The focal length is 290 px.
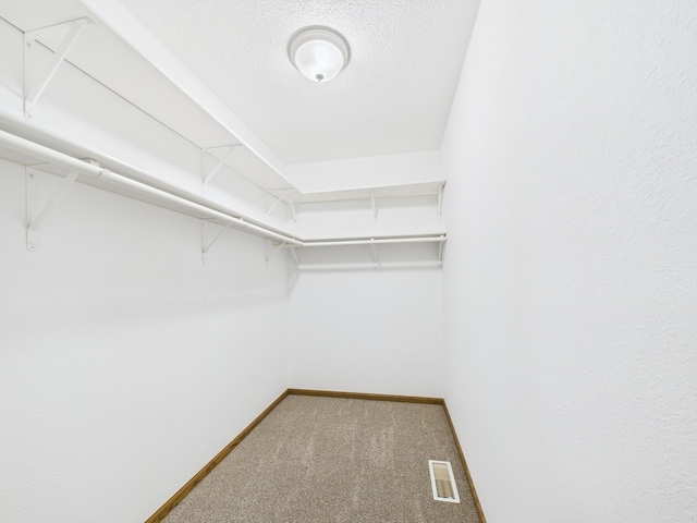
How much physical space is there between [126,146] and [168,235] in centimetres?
47

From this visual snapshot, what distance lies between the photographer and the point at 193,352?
179 cm

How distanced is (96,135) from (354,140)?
193 cm

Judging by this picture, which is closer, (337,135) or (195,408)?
(195,408)

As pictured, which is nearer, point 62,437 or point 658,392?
point 658,392

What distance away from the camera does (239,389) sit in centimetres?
226

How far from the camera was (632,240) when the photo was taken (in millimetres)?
460

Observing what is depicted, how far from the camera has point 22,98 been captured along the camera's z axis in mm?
1001

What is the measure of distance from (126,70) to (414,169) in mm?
2411

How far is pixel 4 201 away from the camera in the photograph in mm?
968

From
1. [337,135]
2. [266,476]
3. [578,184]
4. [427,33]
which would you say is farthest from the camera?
[337,135]

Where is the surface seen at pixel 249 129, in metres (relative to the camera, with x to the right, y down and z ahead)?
(-0.83, -1.11, 2.44)

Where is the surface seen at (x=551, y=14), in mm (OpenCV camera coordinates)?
(479, -582, 686)

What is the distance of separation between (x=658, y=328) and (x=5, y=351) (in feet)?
5.48

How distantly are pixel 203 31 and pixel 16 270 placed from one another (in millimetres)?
1367

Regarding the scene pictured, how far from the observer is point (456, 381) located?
2111 mm

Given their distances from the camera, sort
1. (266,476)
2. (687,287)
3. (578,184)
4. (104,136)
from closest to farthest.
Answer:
1. (687,287)
2. (578,184)
3. (104,136)
4. (266,476)

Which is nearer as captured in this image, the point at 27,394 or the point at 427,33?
the point at 27,394

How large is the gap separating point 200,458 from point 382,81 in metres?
2.68

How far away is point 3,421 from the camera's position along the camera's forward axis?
942mm

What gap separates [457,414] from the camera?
2.09 m

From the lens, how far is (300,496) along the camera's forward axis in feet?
5.53

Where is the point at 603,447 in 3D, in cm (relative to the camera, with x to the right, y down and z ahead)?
(46, 34, 53)
